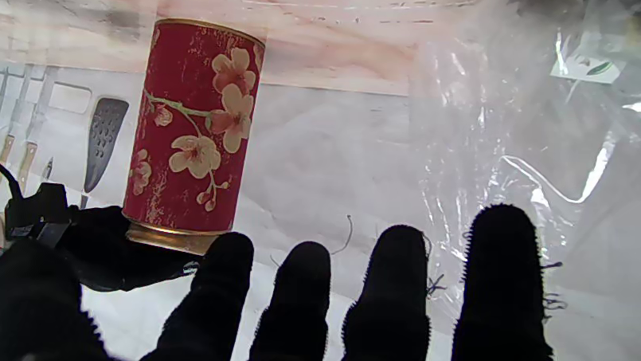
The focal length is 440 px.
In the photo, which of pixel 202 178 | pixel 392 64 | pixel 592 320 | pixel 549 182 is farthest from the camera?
pixel 592 320

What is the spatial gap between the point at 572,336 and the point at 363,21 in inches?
14.46

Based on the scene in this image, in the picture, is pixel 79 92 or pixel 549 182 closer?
pixel 549 182

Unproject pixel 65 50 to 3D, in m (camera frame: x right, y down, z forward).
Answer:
(-0.376, -0.192, 0.590)

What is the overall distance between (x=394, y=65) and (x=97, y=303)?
1.881 ft

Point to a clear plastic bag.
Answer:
(617, 29)

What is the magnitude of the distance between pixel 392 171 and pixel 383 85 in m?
0.103

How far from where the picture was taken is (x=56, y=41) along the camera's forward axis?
1.745 feet

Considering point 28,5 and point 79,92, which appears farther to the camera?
point 79,92

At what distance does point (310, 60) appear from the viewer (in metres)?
0.423

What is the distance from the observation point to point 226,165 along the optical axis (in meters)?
0.348

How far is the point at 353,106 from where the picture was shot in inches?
21.99

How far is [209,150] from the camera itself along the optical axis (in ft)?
1.102

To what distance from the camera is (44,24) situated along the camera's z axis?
448mm

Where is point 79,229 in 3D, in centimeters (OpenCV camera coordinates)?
(-20.2, 4.1, 34.0)

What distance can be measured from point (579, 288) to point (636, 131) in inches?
14.06

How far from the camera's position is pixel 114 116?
26.33 inches

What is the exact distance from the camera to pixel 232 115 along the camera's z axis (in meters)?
0.343
